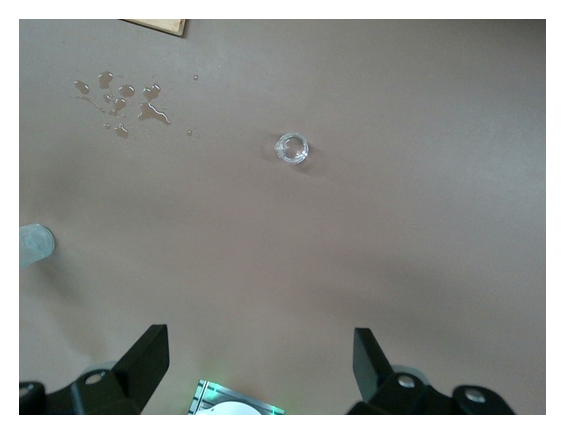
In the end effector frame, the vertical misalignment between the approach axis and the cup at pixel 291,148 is 134 millimetres up.
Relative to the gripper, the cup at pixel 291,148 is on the right.
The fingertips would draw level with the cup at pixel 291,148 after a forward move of 410 millimetres.
